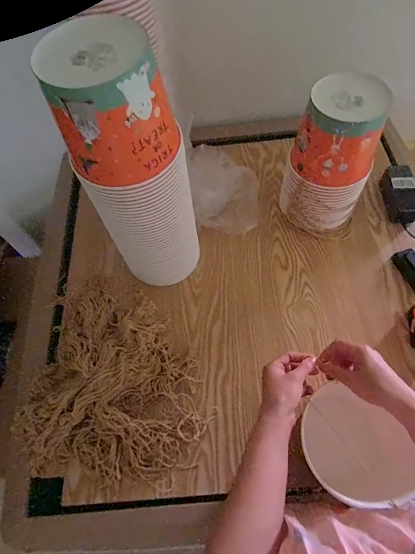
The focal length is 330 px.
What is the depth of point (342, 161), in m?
0.590
